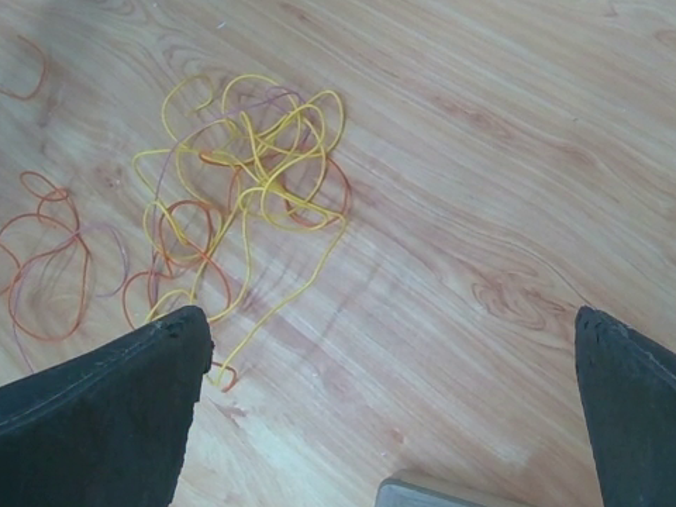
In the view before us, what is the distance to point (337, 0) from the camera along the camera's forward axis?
1.323ft

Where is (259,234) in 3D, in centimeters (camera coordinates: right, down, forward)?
(-5.0, -1.3, 40.6)

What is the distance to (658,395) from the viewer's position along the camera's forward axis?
8.9 centimetres

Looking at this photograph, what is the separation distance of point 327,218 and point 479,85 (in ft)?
0.41

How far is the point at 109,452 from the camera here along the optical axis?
106 millimetres

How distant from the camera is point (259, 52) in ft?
1.39

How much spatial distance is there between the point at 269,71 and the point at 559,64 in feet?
0.63

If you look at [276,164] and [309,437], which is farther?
[276,164]

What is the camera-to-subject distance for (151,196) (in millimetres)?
446

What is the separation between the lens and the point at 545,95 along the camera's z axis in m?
0.34

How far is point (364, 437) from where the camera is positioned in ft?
1.18

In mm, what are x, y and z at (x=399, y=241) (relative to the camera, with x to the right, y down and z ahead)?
(38, -7, 366)

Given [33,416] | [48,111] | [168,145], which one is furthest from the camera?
[48,111]

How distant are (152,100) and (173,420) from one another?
36.9 centimetres

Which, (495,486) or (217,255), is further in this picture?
(217,255)

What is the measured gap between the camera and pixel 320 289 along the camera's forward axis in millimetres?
383

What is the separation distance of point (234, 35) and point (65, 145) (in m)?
0.16

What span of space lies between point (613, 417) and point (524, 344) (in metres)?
0.22

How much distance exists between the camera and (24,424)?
8.5cm

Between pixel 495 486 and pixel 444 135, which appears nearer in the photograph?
pixel 495 486

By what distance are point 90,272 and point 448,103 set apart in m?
0.28

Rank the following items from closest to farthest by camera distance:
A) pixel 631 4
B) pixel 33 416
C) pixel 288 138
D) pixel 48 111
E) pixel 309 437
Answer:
pixel 33 416 < pixel 631 4 < pixel 309 437 < pixel 288 138 < pixel 48 111

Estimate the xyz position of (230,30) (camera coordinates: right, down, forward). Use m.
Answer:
(-0.074, -0.157, 0.435)
